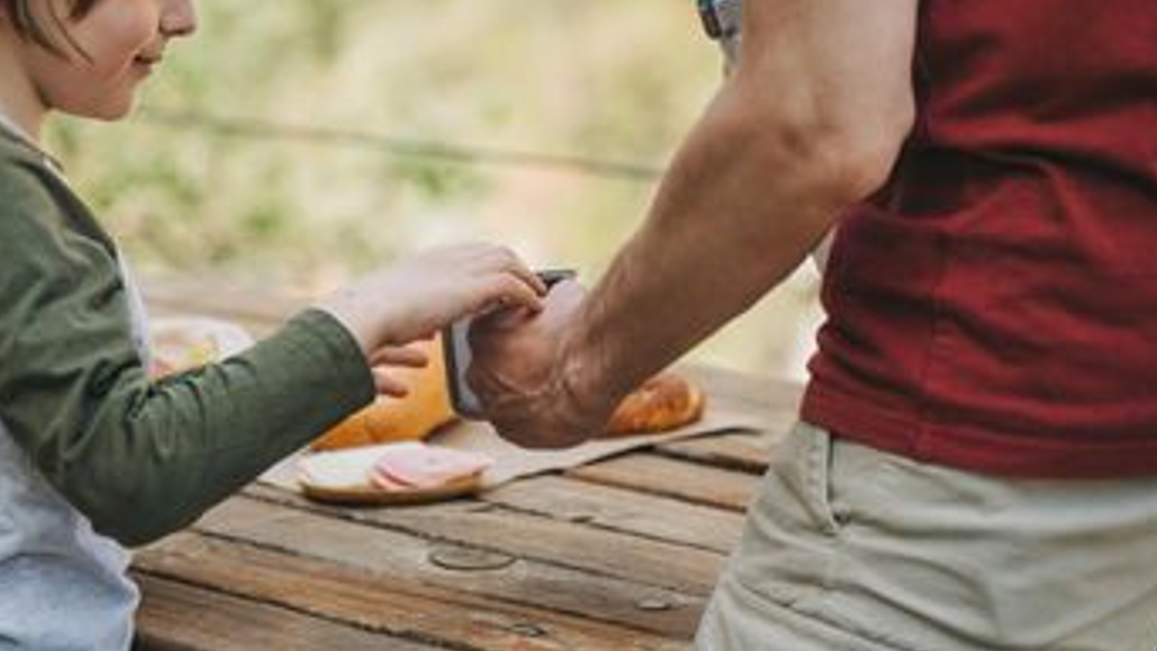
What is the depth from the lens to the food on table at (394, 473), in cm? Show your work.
Edge pixels: (297, 476), (490, 469)
True size across the view ≈ 15.5 cm
Size in the image = sqrt((490 - 297)^2 + (476 - 469)^2) = 193 px
Focal length ≈ 2600 px
Distance = focal length * true size / size in the image = 2600 * 15.5 / 193 = 208.8 cm
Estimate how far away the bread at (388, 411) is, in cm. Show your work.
Edge pixels: (311, 450), (437, 338)
True size across the view ≈ 14.6 cm
Size in the image = sqrt((437 - 311)^2 + (450 - 338)^2) = 169 px
Distance = focal length * true size / size in the image = 2600 * 14.6 / 169 = 224.6 cm
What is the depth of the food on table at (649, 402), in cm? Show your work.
Edge pixels: (604, 432), (706, 403)
True size across the view ≈ 9.6 cm
Size in the image = sqrt((706 - 604)^2 + (432 - 403)^2) = 106 px
Distance = focal length * true size / size in the image = 2600 * 9.6 / 106 = 235.5 cm
